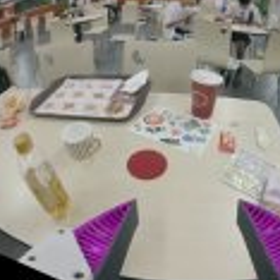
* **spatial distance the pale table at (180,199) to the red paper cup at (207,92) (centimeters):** 30.2
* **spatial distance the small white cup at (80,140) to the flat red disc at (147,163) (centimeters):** 16.2
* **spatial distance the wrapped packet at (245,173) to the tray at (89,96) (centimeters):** 55.8
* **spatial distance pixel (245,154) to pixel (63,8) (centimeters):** 723.5
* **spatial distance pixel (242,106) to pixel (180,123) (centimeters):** 24.9
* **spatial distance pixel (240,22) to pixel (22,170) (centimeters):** 278.8
